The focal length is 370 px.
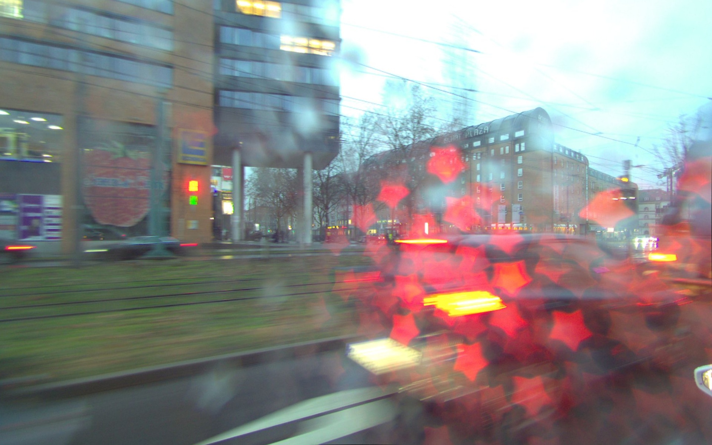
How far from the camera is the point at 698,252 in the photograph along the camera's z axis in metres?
7.61

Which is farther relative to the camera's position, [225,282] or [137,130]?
[137,130]

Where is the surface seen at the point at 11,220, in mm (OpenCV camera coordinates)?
(-26014, -379, 27352)

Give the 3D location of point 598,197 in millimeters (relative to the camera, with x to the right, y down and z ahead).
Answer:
(10981, -1213, 16728)

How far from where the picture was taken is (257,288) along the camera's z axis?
1000 centimetres

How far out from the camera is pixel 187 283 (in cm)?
1085

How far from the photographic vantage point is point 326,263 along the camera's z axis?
54.3 ft

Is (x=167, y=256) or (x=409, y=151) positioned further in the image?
(x=409, y=151)

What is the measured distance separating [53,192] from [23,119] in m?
8.02

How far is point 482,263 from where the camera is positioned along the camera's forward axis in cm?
264

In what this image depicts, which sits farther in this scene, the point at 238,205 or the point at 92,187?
the point at 238,205

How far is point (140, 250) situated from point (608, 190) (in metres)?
20.7

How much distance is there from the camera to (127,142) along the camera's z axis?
35.0 meters

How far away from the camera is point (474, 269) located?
266 centimetres

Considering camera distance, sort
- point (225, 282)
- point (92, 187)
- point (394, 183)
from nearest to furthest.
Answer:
point (225, 282) → point (92, 187) → point (394, 183)

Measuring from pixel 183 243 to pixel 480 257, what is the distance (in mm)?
19803

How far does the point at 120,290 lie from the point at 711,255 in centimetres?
1341

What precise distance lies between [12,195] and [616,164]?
3908 centimetres

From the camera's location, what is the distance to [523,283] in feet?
8.98

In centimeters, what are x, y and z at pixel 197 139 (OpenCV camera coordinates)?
(-1456, -746, 3305)

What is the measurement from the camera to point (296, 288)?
10070 mm

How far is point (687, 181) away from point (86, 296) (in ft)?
45.6

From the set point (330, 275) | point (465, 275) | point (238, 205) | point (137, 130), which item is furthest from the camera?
point (238, 205)
